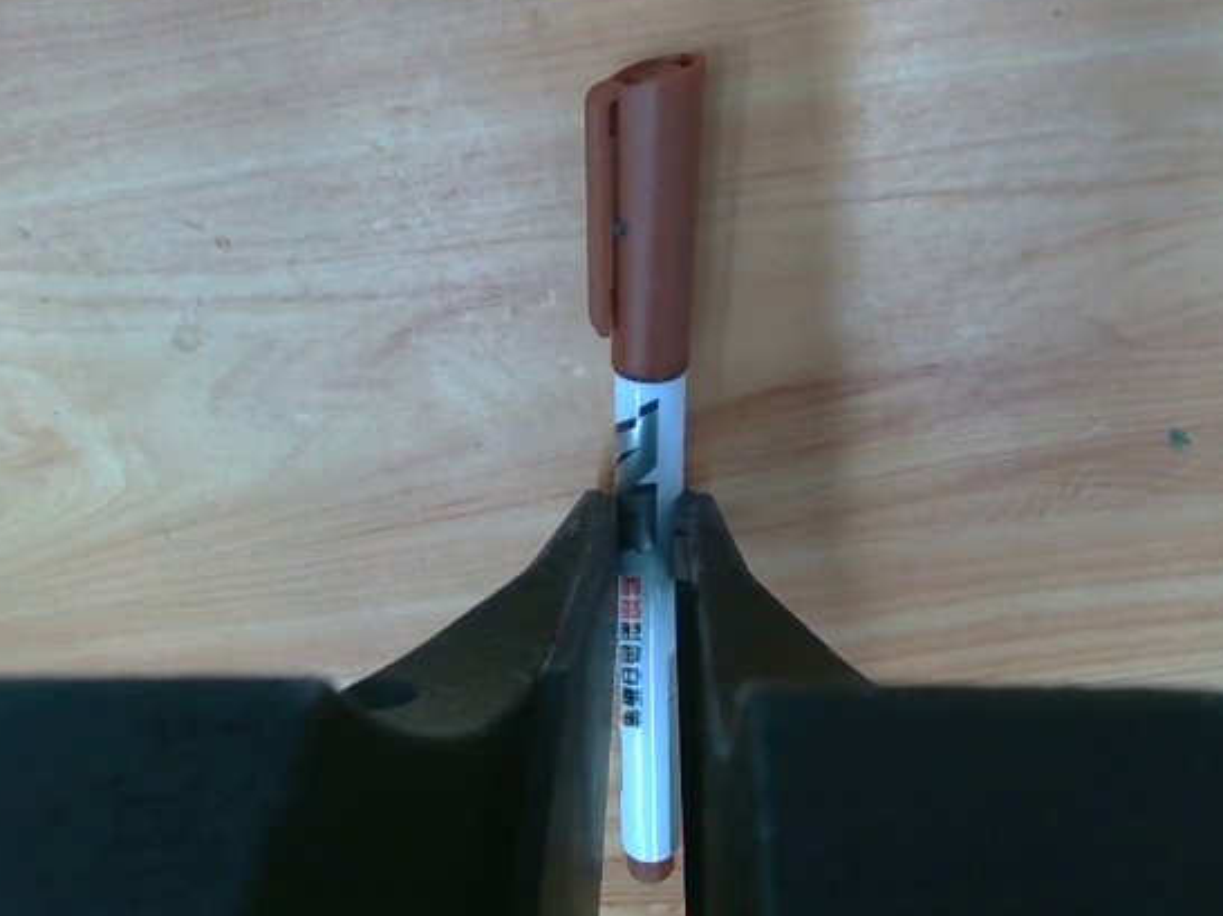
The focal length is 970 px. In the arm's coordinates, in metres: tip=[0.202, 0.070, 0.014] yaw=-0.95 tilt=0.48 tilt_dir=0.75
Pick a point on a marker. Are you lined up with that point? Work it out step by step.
Marker: at (641, 104)
Where the gripper would land: (653, 512)
Offset right in the picture ≈ 0.002 m
Offset up in the picture ≈ 0.063 m
Picture right, in the arm's axes = (cos(yaw), sin(yaw)) = (cos(-0.95), sin(-0.95)) = (0.582, -0.813)
Picture up, in the arm's axes = (-sin(yaw), cos(yaw)) = (0.813, 0.582)
Move = offset right × picture right + offset up × picture up = 0.002 × (0.582, -0.813) + 0.063 × (0.813, 0.582) = (0.052, 0.035) m
Target = tip + move = (0.202, 0.070) + (0.052, 0.035) = (0.254, 0.105) m
Distance to move = √(0.052² + 0.035²) = 0.063 m
Lined up (within 0.02 m)? 0.063 ≥ 0.02, so no
